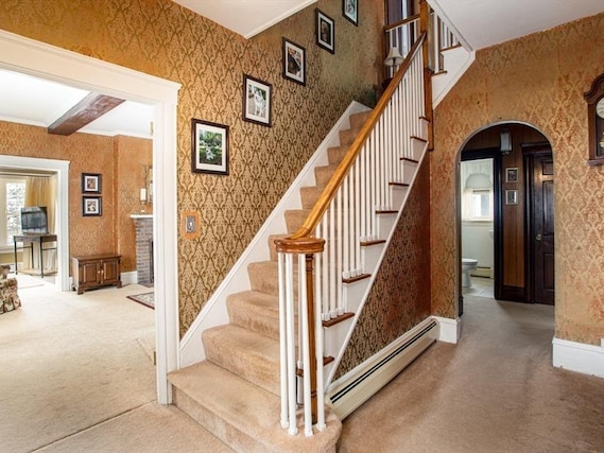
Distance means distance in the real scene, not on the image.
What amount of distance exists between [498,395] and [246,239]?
2174 mm

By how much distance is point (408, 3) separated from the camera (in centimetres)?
522

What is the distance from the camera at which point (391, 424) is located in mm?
2108

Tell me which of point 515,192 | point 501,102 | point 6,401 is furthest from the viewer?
point 515,192

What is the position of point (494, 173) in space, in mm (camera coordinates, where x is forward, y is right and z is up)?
(4987, 2808, 776)

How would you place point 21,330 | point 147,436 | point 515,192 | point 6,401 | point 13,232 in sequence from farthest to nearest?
point 13,232
point 515,192
point 21,330
point 6,401
point 147,436

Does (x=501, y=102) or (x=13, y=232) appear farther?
(x=13, y=232)

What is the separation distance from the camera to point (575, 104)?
9.01 ft

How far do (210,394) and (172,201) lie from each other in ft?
4.05

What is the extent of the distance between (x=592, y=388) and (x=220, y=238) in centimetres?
294

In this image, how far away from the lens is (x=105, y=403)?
94.5 inches

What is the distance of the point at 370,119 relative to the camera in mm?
2486

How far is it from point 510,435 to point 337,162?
102 inches

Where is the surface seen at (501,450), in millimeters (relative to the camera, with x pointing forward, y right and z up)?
(1830, 1071, -1200)

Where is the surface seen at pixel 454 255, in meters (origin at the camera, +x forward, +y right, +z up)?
(3.42, 1.53, -0.28)

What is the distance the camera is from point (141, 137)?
643 centimetres

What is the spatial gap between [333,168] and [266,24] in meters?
1.33

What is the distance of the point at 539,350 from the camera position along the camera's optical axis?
315 centimetres

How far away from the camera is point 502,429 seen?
6.61 ft

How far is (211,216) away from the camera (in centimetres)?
261

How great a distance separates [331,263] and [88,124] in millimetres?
5120

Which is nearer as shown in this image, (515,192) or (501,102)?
(501,102)

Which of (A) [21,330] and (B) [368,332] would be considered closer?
(B) [368,332]
